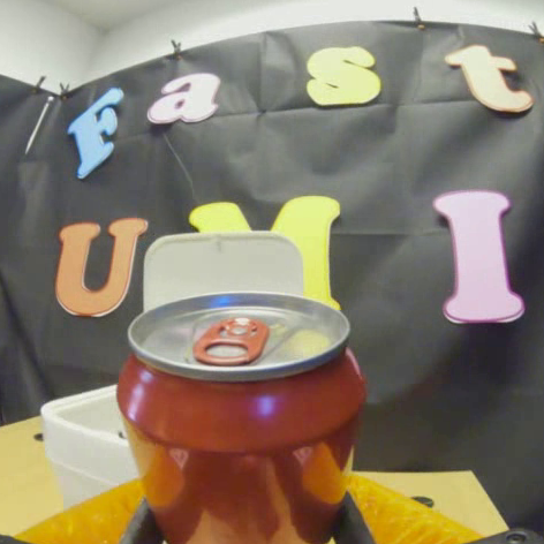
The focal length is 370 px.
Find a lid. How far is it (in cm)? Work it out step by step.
Location: (234, 337)
Edges: (129, 341), (348, 332)
Size in the image = sqrt((348 - 129)**2 + (341 - 332)**2) = 219 px
Physical size ~ 5.6 cm
Distance = focal length * physical size / size in the image = 370 * 5.6 / 219 = 9.5 cm
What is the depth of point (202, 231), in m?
0.841
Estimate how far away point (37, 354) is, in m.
0.956
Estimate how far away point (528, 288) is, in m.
0.557
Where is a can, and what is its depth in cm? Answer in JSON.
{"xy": [240, 394], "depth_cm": 7.6}
